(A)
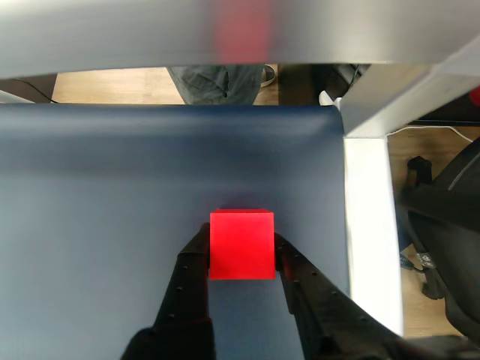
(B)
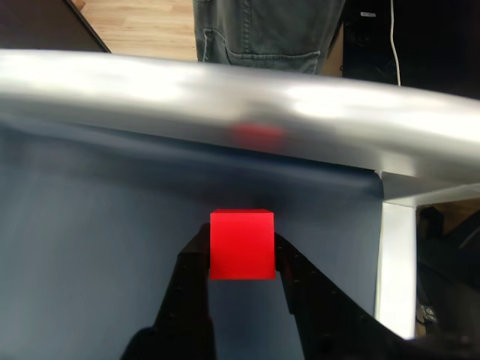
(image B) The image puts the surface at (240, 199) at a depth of 20.0 cm.
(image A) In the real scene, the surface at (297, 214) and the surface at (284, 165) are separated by 2.9 cm, point to point.
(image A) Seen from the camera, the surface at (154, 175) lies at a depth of 19.8 cm.
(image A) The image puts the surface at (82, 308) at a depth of 18.1 cm.
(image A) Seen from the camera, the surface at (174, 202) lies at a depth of 19.4 cm.
